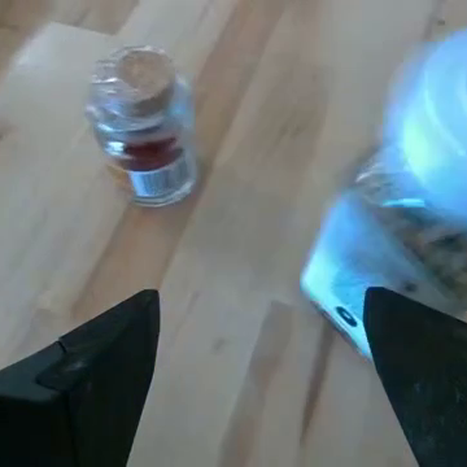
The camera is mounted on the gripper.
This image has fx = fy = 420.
> Suppose someone pokes the spice jar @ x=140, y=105 so it slides right in the picture; does it go toward the centre or away from the centre of the frame?
Toward the centre
> Which direction of camera yaw, left or right, would take the spice jar farther from the middle of the image?
Right
